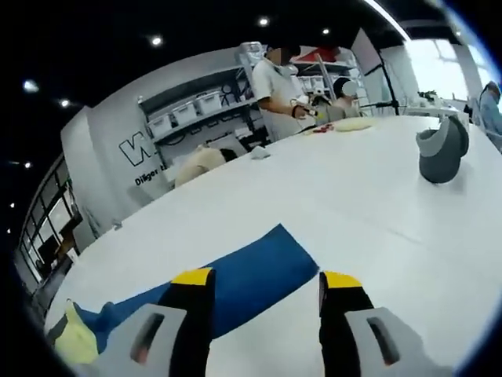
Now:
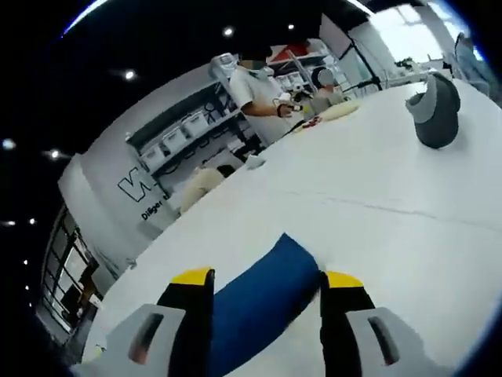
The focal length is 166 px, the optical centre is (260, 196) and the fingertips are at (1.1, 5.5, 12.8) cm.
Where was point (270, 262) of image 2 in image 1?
[263, 247]
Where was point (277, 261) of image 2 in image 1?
[270, 247]
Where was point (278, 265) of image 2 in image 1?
[270, 251]
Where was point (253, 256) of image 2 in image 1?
[245, 240]
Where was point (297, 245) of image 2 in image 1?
[292, 236]
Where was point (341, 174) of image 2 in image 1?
[342, 184]
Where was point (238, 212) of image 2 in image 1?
[236, 196]
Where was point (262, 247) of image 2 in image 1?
[256, 232]
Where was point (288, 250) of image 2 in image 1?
[281, 240]
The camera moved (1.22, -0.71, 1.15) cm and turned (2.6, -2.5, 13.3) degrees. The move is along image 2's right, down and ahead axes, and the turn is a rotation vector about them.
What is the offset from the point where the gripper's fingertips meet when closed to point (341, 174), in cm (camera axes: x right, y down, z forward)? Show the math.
Same point in image 1: (342, 184)
Lens distortion: small
Without the rotation = (342, 184) rotated by (-2.6, 2.5, -13.3) degrees = (347, 172)
Shift in x = 347 - 341 = 6 px, too small to triangulate
Depth by eye ≈ 24.2 cm
Right of the camera ≈ 12.9 cm
Down from the camera ≈ -3.5 cm
From the fingertips = (right, down, depth) - fingertips = (12.9, -3.5, 24.2) - (1.1, 5.5, 12.8) = (11.8, -9.0, 11.4) cm
Is that point where the fingertips would close? no
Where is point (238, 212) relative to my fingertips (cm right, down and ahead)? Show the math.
Same point in image 1: (236, 196)
Lens distortion: small
Without the rotation = (236, 196) rotated by (-2.6, 2.5, -13.3) degrees = (245, 208)
Shift in x = 245 - 238 = 7 px, too small to triangulate
Depth by eye ≈ 37.4 cm
Right of the camera = (x - centre x) · depth / focal length = (238 - 260) · 37.4 / 166 = -5.0 cm
Down from the camera = (y - centre y) · depth / focal length = (212 - 196) · 37.4 / 166 = 3.6 cm
From the fingertips = (right, down, depth) - fingertips = (-5.0, 3.6, 37.4) - (1.1, 5.5, 12.8) = (-6.1, -1.9, 24.6) cm
Is that point where the fingertips would close? no
